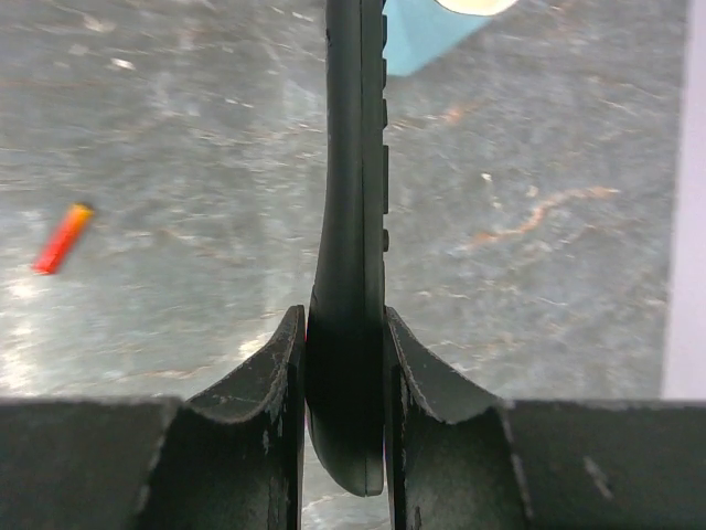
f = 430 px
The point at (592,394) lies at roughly 0.39m from the camera.
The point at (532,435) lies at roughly 0.03m from the camera.
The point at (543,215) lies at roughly 0.37m from the camera.
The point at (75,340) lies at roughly 0.25m from the camera.
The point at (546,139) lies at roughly 0.37m from the camera.
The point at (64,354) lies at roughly 0.25m from the camera.
